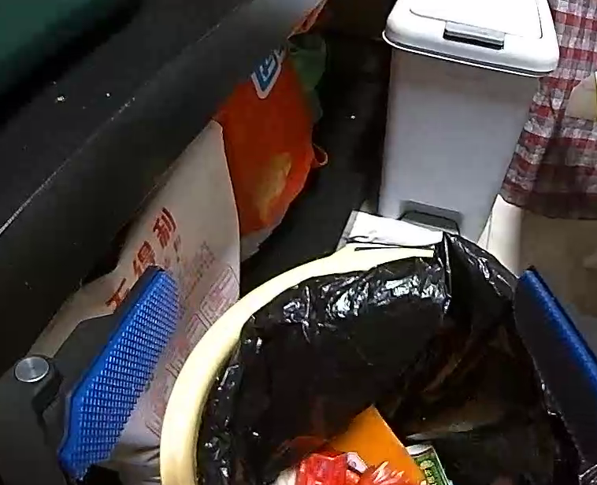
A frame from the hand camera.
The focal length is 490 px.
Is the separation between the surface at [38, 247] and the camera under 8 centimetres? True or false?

False

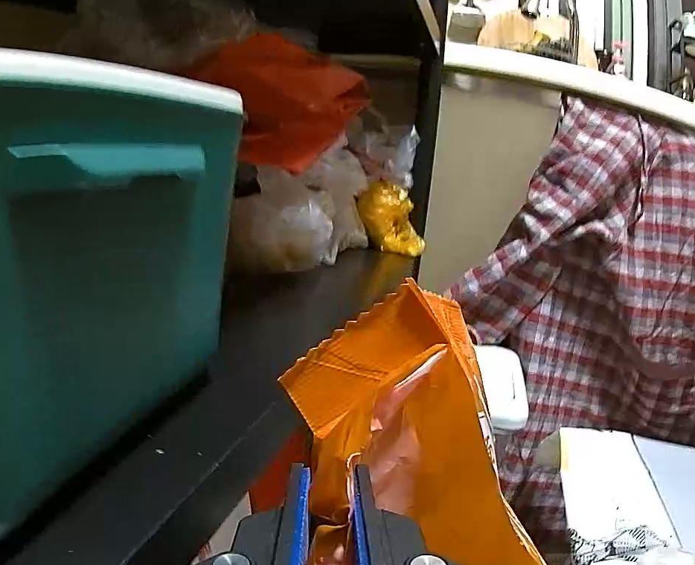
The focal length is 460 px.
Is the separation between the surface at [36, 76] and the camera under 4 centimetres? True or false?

False

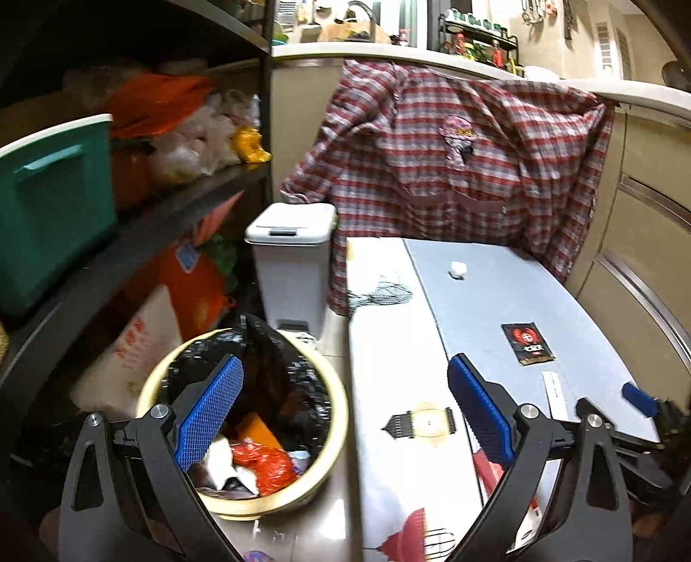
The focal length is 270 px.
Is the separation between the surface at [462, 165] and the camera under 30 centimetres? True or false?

False

